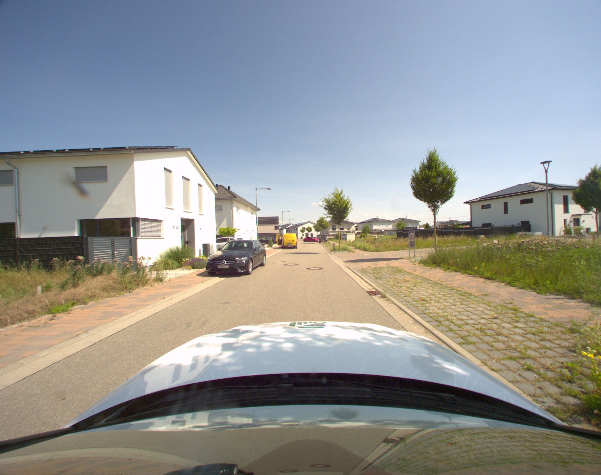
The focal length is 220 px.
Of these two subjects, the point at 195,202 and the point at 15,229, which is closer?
the point at 15,229

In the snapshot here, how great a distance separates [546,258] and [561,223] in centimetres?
3462

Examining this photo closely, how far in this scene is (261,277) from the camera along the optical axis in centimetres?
873

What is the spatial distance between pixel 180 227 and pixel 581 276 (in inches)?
665

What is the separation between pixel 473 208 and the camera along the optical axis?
38163 mm

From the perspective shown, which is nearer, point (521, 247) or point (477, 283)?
point (477, 283)

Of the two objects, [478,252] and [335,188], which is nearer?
[478,252]

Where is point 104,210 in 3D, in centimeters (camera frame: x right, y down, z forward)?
(-950, -120, 1070)

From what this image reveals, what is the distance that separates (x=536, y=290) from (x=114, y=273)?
11264 millimetres

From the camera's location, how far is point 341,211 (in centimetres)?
2050

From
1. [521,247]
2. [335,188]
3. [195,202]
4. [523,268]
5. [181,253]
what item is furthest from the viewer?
[335,188]

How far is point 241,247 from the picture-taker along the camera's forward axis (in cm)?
1227

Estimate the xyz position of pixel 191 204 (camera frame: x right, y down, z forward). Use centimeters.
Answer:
(-791, -220, 1571)

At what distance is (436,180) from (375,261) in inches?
215

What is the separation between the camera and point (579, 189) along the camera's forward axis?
17.5 metres

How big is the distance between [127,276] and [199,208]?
11.1 metres

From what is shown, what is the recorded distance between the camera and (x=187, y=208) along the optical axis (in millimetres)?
15246

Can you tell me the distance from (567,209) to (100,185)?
4737 centimetres

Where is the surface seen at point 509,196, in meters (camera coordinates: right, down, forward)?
(30.04, -5.71, 32.99)

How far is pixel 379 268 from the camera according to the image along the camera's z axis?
987cm

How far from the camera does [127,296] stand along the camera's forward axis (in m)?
5.84

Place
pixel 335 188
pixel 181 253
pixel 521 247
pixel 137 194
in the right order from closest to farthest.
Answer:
pixel 521 247, pixel 137 194, pixel 181 253, pixel 335 188

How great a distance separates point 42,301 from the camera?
4542 mm
